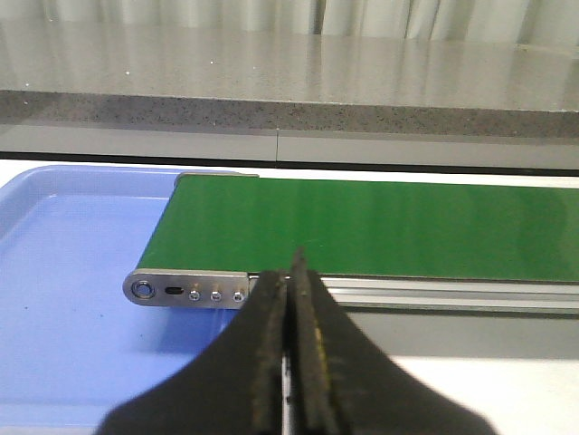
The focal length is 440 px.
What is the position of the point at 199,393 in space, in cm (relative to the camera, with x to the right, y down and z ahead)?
(-1.3, 2.8, 6.3)

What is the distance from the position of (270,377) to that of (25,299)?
36.4 cm

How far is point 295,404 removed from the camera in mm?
87

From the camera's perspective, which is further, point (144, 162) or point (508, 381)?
point (144, 162)

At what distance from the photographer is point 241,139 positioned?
0.610 meters

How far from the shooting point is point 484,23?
1.178 meters

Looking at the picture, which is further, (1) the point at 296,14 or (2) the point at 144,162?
(1) the point at 296,14

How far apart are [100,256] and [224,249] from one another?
0.161m

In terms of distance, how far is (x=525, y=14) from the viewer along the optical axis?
116.3cm

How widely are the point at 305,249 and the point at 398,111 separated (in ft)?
1.061

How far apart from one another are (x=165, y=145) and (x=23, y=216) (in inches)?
7.88

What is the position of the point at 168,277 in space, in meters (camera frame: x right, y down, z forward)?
(-0.080, 0.053, 0.294)

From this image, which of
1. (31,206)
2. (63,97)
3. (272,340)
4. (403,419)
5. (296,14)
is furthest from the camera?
(296,14)

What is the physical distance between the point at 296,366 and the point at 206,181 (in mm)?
345

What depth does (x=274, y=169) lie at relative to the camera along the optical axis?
62.4 cm

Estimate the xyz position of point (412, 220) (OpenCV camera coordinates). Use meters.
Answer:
(0.103, 0.020, 0.374)

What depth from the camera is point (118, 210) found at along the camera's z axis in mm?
494

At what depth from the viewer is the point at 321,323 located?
0.286 feet

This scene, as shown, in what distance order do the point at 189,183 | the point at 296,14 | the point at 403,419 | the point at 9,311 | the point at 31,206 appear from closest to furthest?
the point at 403,419, the point at 9,311, the point at 189,183, the point at 31,206, the point at 296,14

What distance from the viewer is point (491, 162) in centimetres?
63.7

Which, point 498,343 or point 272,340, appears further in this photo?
point 498,343

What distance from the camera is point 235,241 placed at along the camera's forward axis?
336 mm

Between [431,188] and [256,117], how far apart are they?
0.257 m
